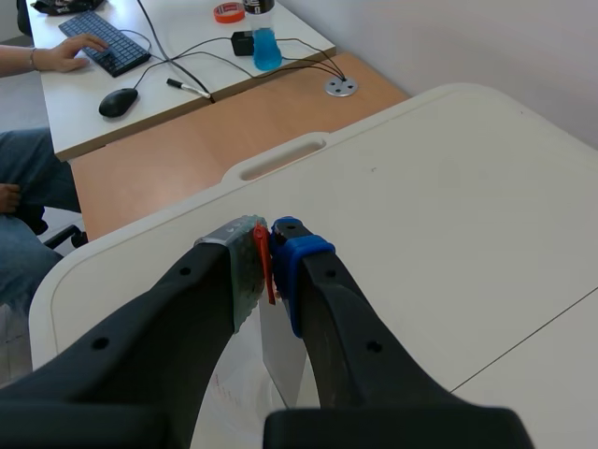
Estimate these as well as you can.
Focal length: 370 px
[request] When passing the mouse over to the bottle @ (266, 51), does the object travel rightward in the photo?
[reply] Yes
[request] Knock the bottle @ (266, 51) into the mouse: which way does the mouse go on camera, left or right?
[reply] Left
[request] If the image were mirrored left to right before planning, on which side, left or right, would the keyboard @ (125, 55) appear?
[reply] Right
